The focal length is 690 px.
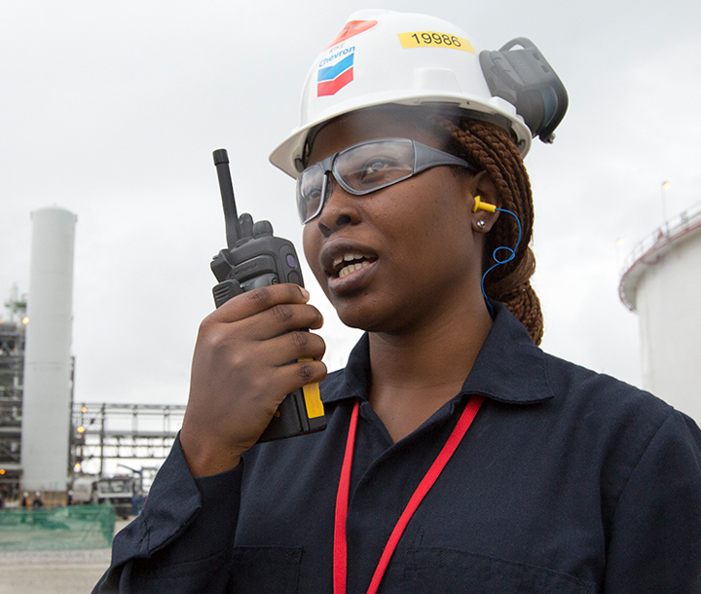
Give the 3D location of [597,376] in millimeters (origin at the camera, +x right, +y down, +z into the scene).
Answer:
(675, 217, 1897)

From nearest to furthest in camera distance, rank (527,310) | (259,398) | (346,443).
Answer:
(259,398) < (346,443) < (527,310)

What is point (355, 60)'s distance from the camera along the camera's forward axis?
7.62 ft

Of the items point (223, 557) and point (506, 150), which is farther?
point (506, 150)

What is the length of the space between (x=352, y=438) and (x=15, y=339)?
43009 mm

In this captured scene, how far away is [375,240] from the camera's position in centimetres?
195

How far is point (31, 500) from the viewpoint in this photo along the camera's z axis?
35.9m

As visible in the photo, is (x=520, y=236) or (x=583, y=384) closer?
(x=583, y=384)

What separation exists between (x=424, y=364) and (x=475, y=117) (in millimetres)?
831

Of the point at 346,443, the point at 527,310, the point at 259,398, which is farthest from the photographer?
the point at 527,310

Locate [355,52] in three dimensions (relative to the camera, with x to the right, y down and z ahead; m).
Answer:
(0.02, -0.83, 2.35)

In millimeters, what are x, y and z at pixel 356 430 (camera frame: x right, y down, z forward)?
(19, 400, 2076)

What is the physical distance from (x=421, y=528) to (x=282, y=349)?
55cm

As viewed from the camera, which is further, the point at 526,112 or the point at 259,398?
the point at 526,112

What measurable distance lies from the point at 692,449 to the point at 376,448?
2.66 feet

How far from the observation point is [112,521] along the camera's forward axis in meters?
20.2

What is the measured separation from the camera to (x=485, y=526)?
162cm

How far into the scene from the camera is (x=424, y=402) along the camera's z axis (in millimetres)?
2082

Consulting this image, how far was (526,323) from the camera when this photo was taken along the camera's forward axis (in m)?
2.61

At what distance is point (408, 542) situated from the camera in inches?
65.5

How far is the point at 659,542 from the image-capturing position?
1.55 meters

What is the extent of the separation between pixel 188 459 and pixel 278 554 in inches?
14.1

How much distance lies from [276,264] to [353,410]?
56 centimetres
